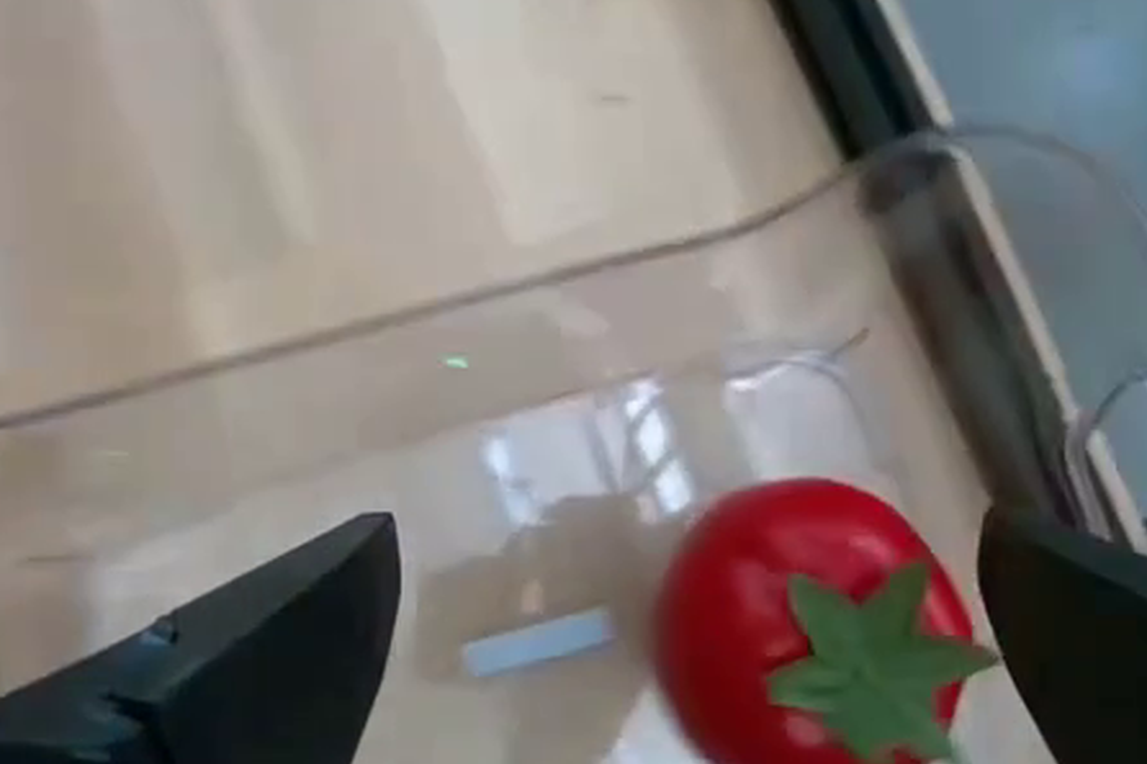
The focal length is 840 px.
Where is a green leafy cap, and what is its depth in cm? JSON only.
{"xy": [867, 680], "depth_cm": 16.7}
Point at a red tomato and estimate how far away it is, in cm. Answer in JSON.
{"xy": [793, 526], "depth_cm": 17.6}
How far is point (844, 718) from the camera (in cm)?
16.6
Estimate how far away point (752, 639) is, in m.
0.17
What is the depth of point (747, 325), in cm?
23.9
